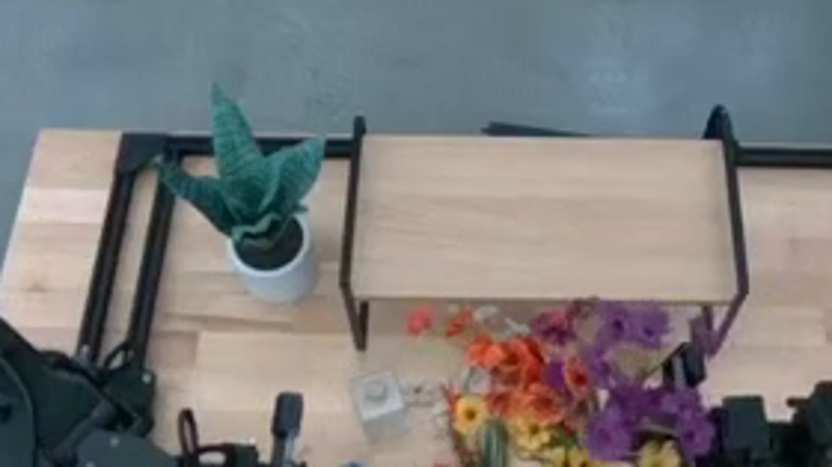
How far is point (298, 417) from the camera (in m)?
0.765
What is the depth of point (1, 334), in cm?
72.6
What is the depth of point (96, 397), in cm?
74.5
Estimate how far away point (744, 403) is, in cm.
77.2
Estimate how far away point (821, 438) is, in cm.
77.3
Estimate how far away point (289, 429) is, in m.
0.762
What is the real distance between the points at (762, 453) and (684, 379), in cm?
11.9
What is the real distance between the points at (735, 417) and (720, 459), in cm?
5.3
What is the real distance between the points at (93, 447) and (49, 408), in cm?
9.2
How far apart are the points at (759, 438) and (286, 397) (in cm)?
38.2
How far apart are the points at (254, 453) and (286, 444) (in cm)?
7.1
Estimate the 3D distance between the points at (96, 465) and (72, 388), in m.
0.103
